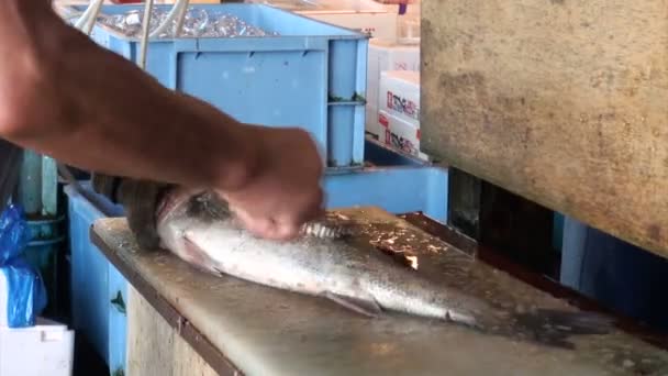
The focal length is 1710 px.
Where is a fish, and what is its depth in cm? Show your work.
Pixel: (327, 268)
Edge pixels: (156, 222), (604, 331)
Apparent size = sqrt((604 - 156)^2 + (331 - 222)^2) = 461 px
True size ≈ 50.0 cm
Depth = focal length * true size / apparent size = 1710 * 50.0 / 461 = 185.5 cm
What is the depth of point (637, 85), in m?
1.720
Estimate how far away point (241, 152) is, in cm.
150.0
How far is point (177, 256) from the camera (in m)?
1.940
